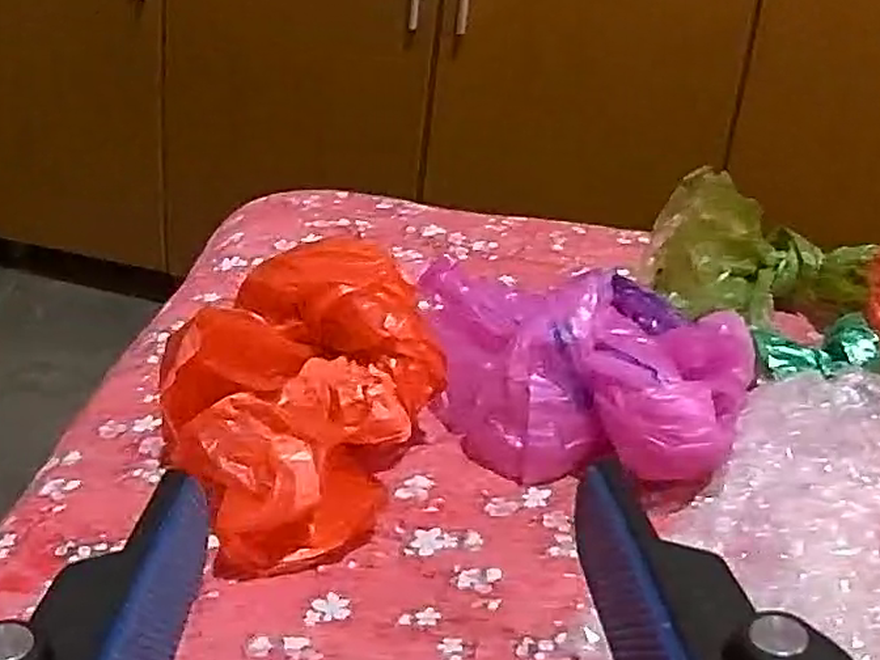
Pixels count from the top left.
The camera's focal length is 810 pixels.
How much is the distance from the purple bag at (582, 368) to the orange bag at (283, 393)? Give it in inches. 3.7
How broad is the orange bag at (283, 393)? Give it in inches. 3.4
